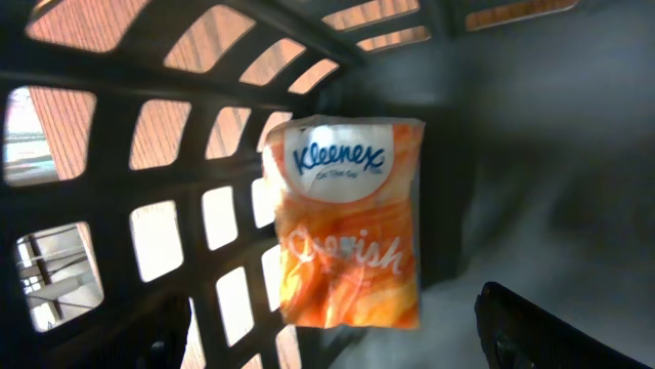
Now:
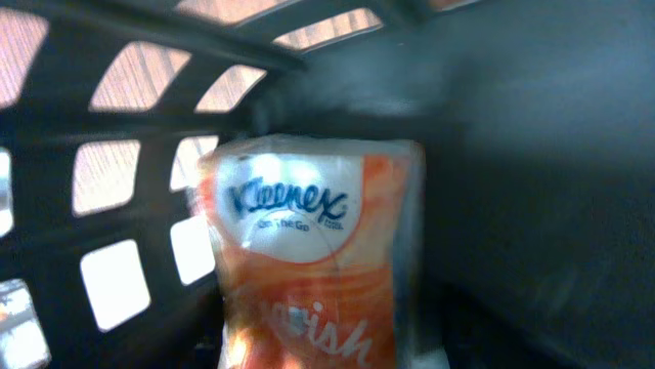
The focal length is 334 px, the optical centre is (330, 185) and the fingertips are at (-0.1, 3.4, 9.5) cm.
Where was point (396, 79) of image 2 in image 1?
[430, 77]
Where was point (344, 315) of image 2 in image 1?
[384, 235]
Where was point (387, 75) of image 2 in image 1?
[424, 74]
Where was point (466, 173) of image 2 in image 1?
[475, 146]
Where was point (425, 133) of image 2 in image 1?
[446, 117]
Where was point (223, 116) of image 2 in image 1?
[299, 97]
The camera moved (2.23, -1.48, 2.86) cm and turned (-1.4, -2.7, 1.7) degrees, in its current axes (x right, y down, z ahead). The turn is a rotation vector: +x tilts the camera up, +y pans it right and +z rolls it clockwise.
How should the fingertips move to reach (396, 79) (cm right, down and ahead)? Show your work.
Match in image 1: (430, 77)
Lens distortion: small
Corrected for the turn = (430, 77) rotated by (1.4, 2.7, -1.7) degrees = (445, 63)
Shift in x = 445 - 396 = 49 px
Pixels from centre = 445 - 330 = 115 px
Depth = (focal length × move right - pixels from centre × move ahead) / shift = (334 × 2.23 - 115 × 2.86) / 49 = (744.82 - 328.9) / 49 = 415.92 / 49 = 8.5 cm
Right of the camera = (x - centre x) × depth / focal length = (396 - 330) × 8.5 / 334 = 1.7 cm
Down from the camera = (y - centre y) × depth / focal length = (79 - 185) × 8.5 / 334 = -2.7 cm
Offset = (right, down, depth) - fingertips = (1.7, -2.7, 8.5) - (-0.1, 3.4, 9.5) = (1.8, -6.1, -1.0) cm
Between the fingers? no
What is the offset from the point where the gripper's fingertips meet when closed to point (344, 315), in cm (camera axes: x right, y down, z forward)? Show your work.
Match in image 1: (384, 235)
Lens distortion: small
Corrected for the turn = (384, 235) rotated by (1.4, 2.7, -1.7) degrees = (401, 225)
Shift in y = 225 - 315 = -90 px
Pixels from centre = 225 - 185 = 40 px
Depth = (focal length × move down - pixels from centre × move ahead) / shift = (334 × (-1.48) - 40 × 2.86) / (-90) = (-494.32 - 114.4) / (-90) = -608.72 / (-90) = 6.8 cm
Right of the camera = (x - centre x) × depth / focal length = (344 - 330) × 6.8 / 334 = 0.3 cm
Down from the camera = (y - centre y) × depth / focal length = (315 - 185) × 6.8 / 334 = 2.6 cm
Offset = (right, down, depth) - fingertips = (0.3, 2.6, 6.8) - (-0.1, 3.4, 9.5) = (0.4, -0.8, -2.7) cm
Between the fingers? no
